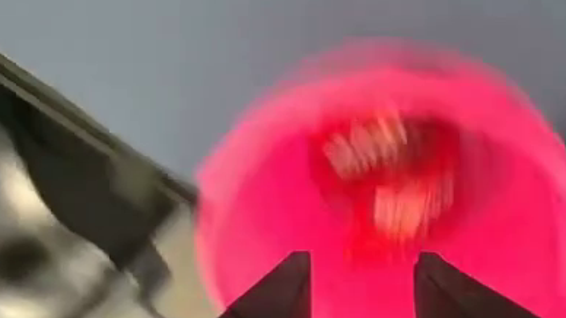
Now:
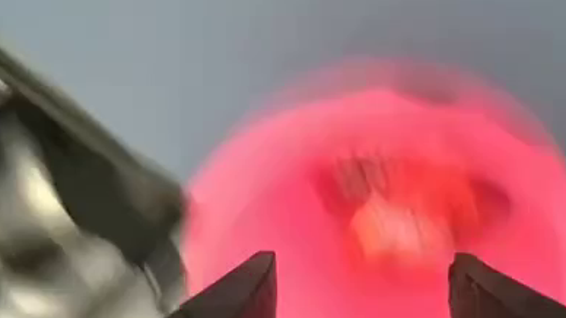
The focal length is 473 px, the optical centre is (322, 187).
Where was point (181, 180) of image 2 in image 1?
[169, 169]
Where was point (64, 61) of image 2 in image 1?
[45, 50]
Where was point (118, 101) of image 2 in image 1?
[103, 90]
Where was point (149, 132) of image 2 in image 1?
[136, 121]
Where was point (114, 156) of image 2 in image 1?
[99, 147]
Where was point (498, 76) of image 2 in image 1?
[482, 59]
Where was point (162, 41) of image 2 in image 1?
[149, 28]
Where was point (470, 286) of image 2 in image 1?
on the gripper
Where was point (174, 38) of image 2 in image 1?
[161, 25]
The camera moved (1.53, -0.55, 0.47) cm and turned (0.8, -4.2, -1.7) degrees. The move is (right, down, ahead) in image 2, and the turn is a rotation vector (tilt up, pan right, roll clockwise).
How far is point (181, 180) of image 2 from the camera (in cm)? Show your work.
Match in image 1: (169, 169)
Lens distortion: small
Corrected for the turn = (169, 169) rotated by (-0.8, 4.2, 1.7) degrees = (207, 172)
Disparity in x = 207 - 181 = 26 px
Pixels from centre = 207 - 322 = -115 px
Depth = (focal length · move right - pixels from centre · move ahead) / disparity = (473 · 1.53 - (-115) · 0.47) / 26 = (723.69 - (-54.05)) / 26 = 777.74 / 26 = 29.9 cm
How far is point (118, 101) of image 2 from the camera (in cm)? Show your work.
Match in image 1: (103, 90)
Lens distortion: small
Corrected for the turn = (103, 90) rotated by (-0.8, 4.2, 1.7) degrees = (147, 94)
Disparity in x = 147 - 118 = 29 px
Pixels from centre = 147 - 322 = -175 px
Depth = (focal length · move right - pixels from centre · move ahead) / disparity = (473 · 1.53 - (-175) · 0.47) / 29 = (723.69 - (-82.25)) / 29 = 805.94 / 29 = 27.8 cm
